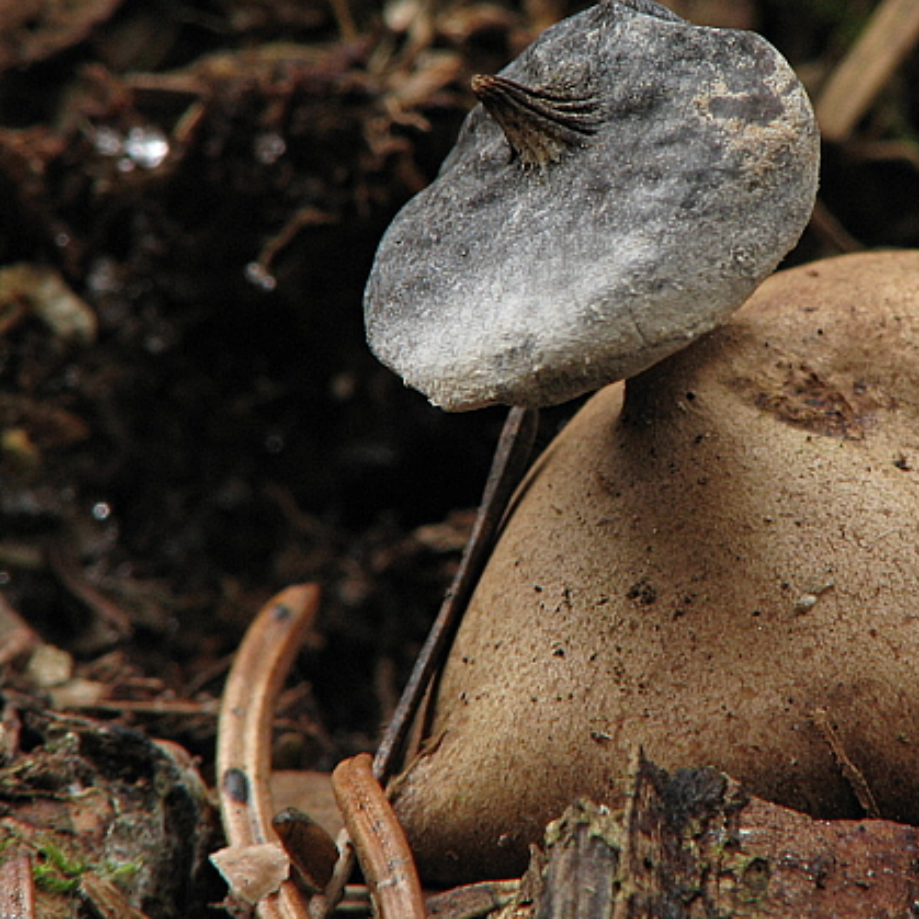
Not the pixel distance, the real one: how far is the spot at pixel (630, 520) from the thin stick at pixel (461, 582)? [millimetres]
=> About 6mm apart.
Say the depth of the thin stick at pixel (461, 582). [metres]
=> Roughly 0.049m from the viewpoint.
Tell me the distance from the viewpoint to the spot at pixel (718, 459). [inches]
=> The camera is 1.8in from the spot at pixel (718, 459).
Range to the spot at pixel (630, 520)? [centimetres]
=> Approximately 4.5cm.
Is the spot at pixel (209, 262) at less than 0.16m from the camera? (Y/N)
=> Y.
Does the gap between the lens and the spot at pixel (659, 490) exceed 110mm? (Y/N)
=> N.
